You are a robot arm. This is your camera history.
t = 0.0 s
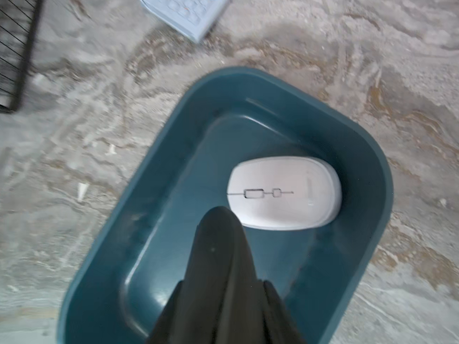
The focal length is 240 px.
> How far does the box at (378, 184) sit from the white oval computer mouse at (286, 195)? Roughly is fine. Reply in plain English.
I'd say 67 millimetres.
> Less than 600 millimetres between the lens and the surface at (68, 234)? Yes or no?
Yes
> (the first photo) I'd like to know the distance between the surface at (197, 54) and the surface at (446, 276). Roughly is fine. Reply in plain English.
I'd say 306 millimetres.
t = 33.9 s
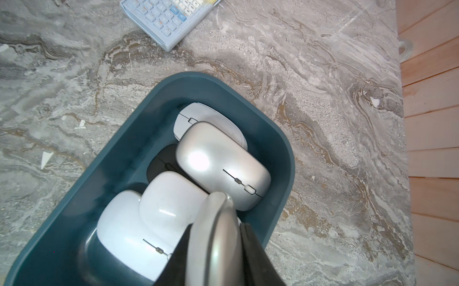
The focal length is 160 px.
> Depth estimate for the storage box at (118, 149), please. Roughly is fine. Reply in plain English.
Roughly 147 millimetres.
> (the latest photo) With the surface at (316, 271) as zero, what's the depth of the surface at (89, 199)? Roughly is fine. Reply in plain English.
-80 millimetres, approximately.
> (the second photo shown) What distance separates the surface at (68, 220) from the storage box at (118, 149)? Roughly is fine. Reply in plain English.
Roughly 68 millimetres.
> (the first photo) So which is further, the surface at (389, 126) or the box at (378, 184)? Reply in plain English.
The surface at (389, 126), by depth.
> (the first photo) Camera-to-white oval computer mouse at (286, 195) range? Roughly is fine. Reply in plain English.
Roughly 202 millimetres.
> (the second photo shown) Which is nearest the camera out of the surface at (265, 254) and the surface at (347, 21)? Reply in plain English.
The surface at (265, 254), by the look of it.
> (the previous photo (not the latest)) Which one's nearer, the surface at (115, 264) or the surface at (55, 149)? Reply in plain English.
The surface at (115, 264) is closest.
